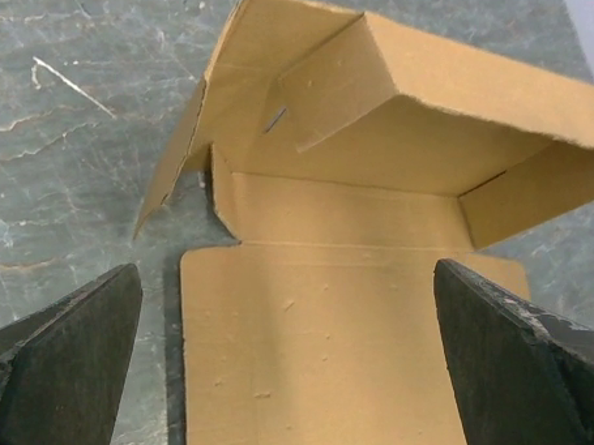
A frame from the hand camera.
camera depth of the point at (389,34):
262 mm
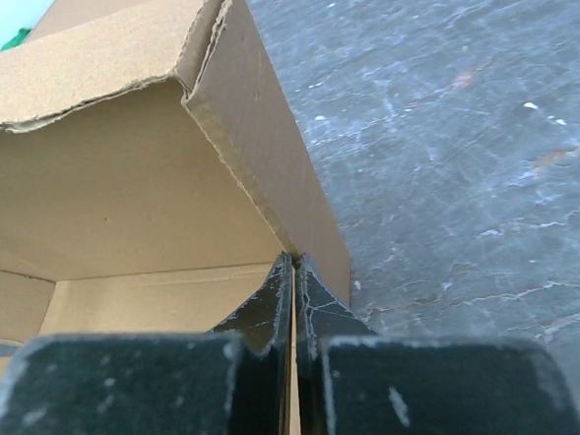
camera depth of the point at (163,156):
178 mm
